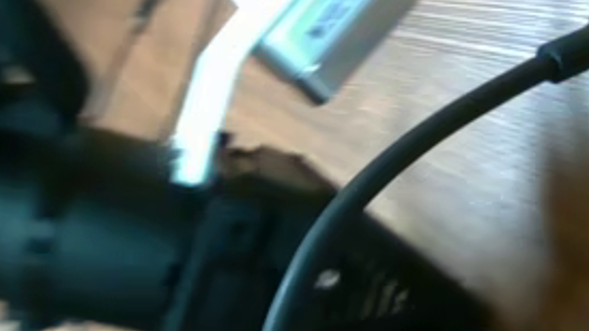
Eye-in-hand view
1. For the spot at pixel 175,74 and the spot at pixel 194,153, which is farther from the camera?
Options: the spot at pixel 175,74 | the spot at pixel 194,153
the spot at pixel 175,74
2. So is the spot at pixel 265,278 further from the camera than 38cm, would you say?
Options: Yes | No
No
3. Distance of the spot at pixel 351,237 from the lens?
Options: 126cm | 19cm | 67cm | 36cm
19cm
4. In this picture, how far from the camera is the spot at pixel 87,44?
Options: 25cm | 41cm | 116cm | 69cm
69cm
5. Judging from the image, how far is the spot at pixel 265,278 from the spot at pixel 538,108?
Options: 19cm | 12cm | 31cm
12cm
